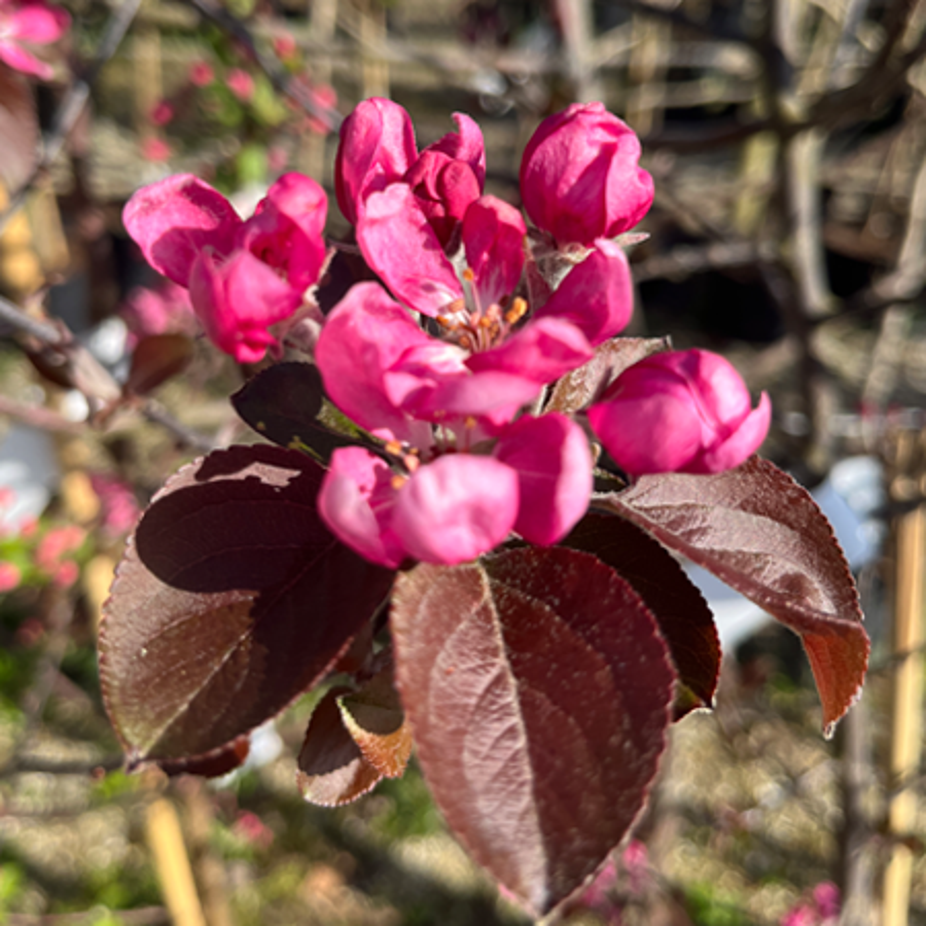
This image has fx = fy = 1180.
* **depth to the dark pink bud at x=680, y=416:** 14cm.
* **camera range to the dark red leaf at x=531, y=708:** 14cm.
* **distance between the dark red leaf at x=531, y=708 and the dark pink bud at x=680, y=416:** 4cm.
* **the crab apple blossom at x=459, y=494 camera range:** 13cm.
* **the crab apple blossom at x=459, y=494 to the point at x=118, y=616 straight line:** 5cm.
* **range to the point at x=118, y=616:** 15cm.
